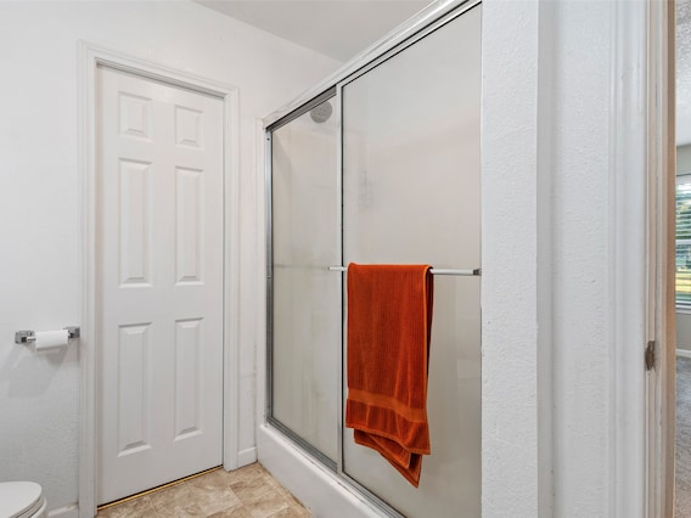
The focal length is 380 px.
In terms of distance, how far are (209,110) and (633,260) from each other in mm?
1939

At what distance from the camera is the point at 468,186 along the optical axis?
3.62 feet

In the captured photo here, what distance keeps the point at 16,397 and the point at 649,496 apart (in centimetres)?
196

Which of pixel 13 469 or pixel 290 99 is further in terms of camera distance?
pixel 290 99

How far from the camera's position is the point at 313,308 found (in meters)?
1.76

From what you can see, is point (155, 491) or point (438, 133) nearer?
point (438, 133)

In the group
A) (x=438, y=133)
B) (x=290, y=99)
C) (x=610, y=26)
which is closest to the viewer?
(x=610, y=26)

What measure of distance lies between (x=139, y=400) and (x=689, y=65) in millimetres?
3776

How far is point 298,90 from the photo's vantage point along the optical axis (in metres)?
2.27

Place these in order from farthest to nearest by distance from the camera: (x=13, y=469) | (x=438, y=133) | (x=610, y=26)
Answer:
(x=13, y=469) → (x=438, y=133) → (x=610, y=26)

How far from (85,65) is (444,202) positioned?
158cm

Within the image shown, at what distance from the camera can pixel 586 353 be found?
0.67 metres

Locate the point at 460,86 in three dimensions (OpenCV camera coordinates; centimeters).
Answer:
(34, -52, 113)

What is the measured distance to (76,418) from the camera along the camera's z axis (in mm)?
1555

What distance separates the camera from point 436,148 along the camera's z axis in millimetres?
1196

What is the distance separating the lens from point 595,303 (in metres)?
0.66

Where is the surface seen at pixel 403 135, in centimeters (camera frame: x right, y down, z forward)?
(20, -43, 130)

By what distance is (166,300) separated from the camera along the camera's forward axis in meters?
1.82

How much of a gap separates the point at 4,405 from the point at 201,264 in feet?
3.02

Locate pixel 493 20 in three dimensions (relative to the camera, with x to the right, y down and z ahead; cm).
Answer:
(31, -50, 78)

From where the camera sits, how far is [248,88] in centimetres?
205

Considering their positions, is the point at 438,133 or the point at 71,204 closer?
the point at 438,133

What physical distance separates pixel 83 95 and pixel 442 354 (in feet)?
5.74
